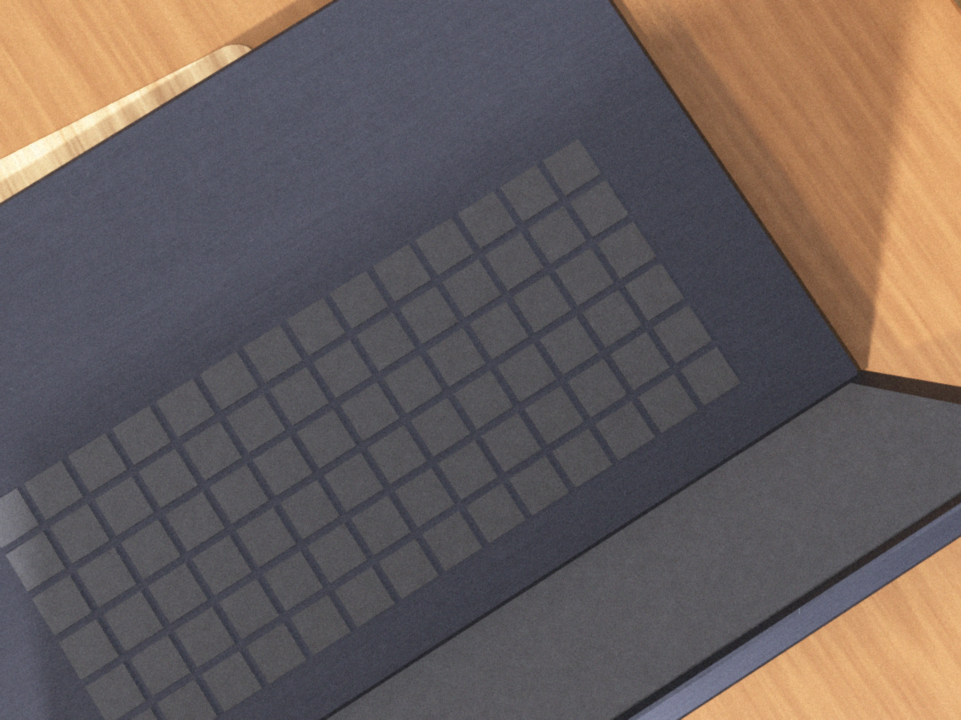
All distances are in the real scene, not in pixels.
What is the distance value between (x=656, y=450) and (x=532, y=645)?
11.9 centimetres

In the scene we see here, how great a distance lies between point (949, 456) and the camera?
0.62m

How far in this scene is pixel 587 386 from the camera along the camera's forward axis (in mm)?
784

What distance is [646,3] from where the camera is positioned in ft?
2.69

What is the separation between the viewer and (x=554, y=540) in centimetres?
77.7

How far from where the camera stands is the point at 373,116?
801 mm

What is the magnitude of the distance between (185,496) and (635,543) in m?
0.17

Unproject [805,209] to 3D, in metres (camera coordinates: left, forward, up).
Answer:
(-0.125, 0.809, 0.058)

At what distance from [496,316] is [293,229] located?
8.3 cm

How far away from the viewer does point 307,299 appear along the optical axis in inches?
31.12

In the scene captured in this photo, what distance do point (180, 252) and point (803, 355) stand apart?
0.24 metres

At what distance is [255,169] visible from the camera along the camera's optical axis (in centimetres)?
79.8

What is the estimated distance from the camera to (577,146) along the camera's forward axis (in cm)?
79.9

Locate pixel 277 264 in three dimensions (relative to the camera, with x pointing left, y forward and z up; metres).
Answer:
(0.076, 0.792, 0.036)
